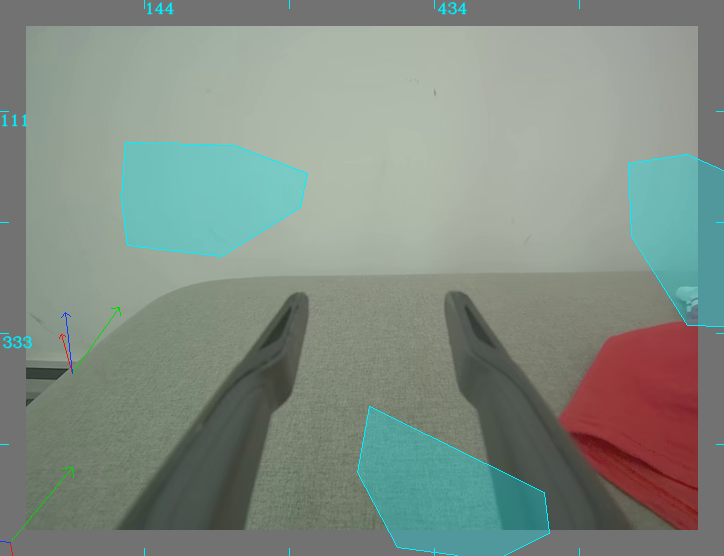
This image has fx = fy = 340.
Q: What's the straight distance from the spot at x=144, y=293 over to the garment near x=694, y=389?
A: 85.4 cm
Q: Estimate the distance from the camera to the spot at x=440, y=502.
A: 19.7 cm
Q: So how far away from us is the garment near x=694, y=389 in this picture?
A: 22.3 cm
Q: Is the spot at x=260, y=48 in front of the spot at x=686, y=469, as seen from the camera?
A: No
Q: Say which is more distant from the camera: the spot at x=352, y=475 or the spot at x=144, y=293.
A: The spot at x=144, y=293
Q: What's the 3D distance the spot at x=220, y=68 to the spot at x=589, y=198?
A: 66.3 cm
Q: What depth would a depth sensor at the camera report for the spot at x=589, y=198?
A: 59.3 cm
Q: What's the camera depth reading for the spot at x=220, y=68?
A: 55.0 cm
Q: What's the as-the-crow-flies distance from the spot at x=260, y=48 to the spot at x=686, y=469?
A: 69.4 cm
